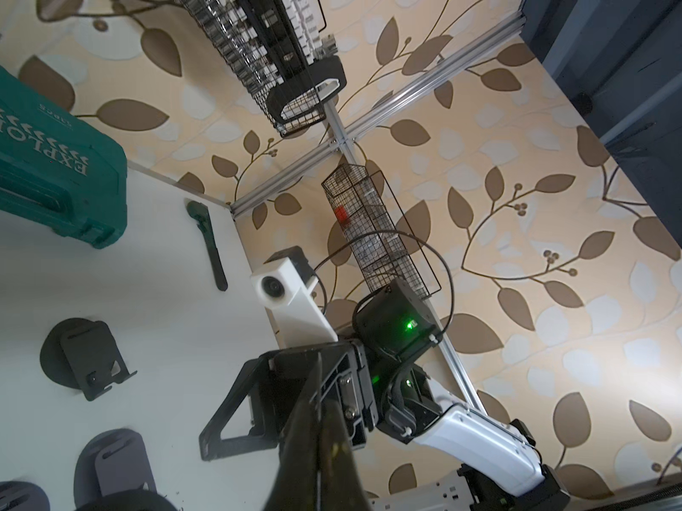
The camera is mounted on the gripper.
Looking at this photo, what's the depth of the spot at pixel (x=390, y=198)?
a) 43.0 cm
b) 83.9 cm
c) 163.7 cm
b) 83.9 cm
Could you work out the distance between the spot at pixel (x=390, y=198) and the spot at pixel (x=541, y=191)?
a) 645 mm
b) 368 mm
b) 368 mm
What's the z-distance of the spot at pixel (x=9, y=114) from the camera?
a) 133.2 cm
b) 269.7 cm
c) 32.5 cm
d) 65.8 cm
c) 32.5 cm
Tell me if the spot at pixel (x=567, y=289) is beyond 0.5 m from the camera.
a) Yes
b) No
a) Yes
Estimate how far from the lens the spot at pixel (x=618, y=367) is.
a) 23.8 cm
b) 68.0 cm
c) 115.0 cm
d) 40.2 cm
b) 68.0 cm
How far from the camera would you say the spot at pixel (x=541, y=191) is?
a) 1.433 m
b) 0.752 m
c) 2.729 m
b) 0.752 m
